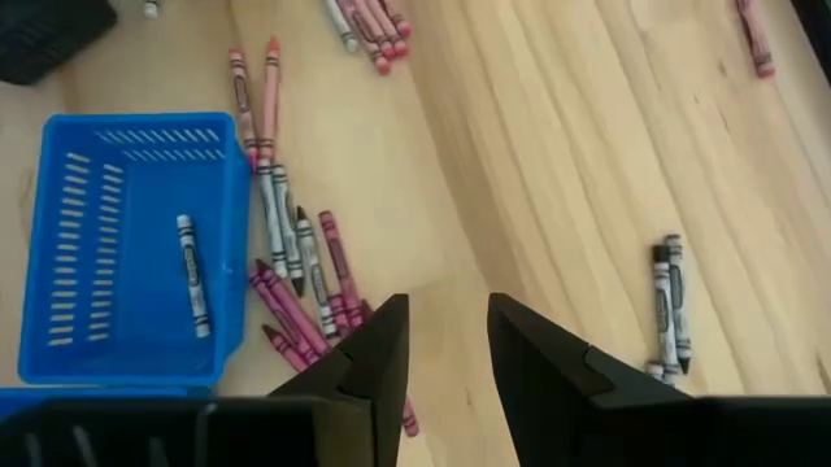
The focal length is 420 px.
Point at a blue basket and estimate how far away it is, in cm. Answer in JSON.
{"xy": [78, 247], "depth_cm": 26.0}
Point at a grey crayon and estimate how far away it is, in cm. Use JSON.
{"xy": [191, 275], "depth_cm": 27.8}
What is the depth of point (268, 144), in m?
0.292
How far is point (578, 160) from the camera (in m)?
0.291
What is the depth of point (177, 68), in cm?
30.7
